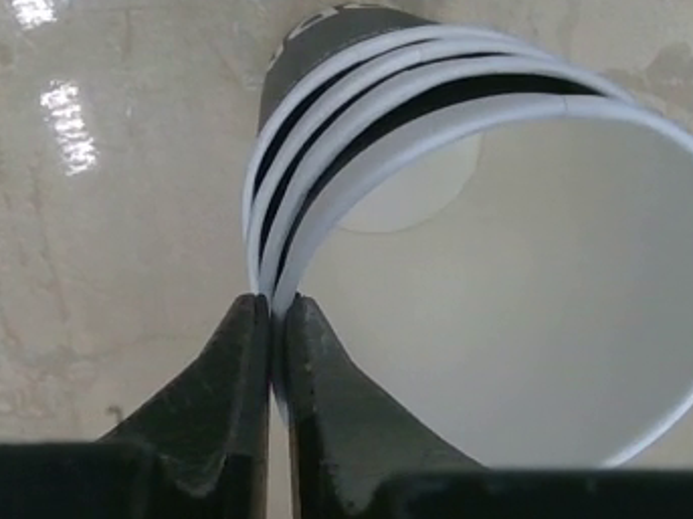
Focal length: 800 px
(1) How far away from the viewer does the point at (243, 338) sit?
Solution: That's 11.5 cm.
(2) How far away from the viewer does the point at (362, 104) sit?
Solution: That's 15.9 cm.
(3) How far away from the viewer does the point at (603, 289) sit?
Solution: That's 18.5 cm.
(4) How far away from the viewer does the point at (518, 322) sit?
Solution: That's 19.2 cm.
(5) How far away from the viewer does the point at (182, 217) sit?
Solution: That's 31.1 cm.
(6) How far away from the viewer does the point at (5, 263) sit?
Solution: That's 31.1 cm.
